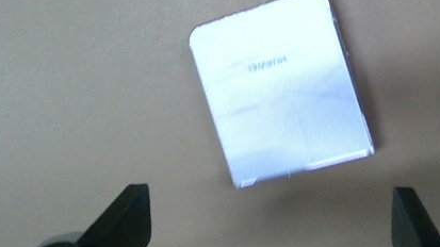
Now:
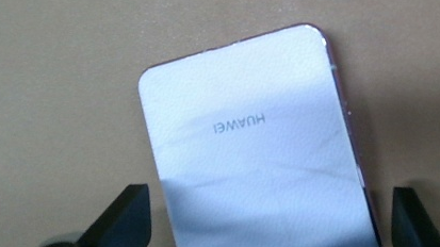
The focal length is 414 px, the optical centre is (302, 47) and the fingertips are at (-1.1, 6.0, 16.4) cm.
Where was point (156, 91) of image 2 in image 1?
[203, 43]
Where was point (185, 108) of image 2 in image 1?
[228, 54]
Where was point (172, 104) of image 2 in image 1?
[216, 53]
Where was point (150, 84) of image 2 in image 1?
[198, 39]
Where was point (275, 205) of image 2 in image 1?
[296, 122]
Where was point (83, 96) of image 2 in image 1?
[143, 52]
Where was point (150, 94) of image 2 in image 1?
[199, 46]
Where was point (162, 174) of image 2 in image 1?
[212, 104]
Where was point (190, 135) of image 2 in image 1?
[231, 75]
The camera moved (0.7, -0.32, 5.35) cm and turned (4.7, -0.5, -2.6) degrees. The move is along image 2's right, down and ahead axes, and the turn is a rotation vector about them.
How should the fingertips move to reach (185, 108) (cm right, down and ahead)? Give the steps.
Same point in image 1: (228, 54)
Lens distortion: small
Without the rotation = (228, 54) rotated by (-4.7, 0.5, 2.6) degrees = (230, 85)
Shift in x = 230 − 185 = 45 px
Pixels from centre = 230 − 302 = -72 px
Depth = (focal length × move right − pixels from centre × move ahead) / shift = (414 × 0.7 − (-72) × 5.35) / 45 = (289.8 − (-385.2)) / 45 = 675 / 45 = 15.0 cm
Right of the camera = (x − centre x) × depth / focal length = (185 − 302) × 15.0 / 414 = -4.2 cm
Down from the camera = (y − centre y) × depth / focal length = (108 − 47) × 15.0 / 414 = 2.2 cm
Offset = (right, down, depth) − fingertips = (-4.2, 2.2, 15.0) − (-1.1, 6.0, 16.4) = (-3.1, -3.8, -1.4) cm
Between the fingers? no
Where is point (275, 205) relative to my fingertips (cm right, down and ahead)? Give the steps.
Same point in image 1: (296, 122)
Lens distortion: small
Without the rotation = (296, 122) rotated by (-4.7, 0.5, 2.6) degrees = (295, 157)
Shift in y = 157 − 205 = -48 px
Pixels from centre = 157 − 47 = 110 px
Depth = (focal length × move down − pixels from centre × move ahead) / shift = (414 × (-0.32) − 110 × 5.35) / (-48) = (-132.48 − 588.5) / (-48) = -720.98 / (-48) = 15.0 cm
Right of the camera = (x − centre x) × depth / focal length = (275 − 302) × 15.0 / 414 = -1.0 cm
Down from the camera = (y − centre y) × depth / focal length = (205 − 47) × 15.0 / 414 = 5.7 cm
Offset = (right, down, depth) − fingertips = (-1.0, 5.7, 15.0) − (-1.1, 6.0, 16.4) = (0.1, -0.3, -1.4) cm
Between the fingers? yes
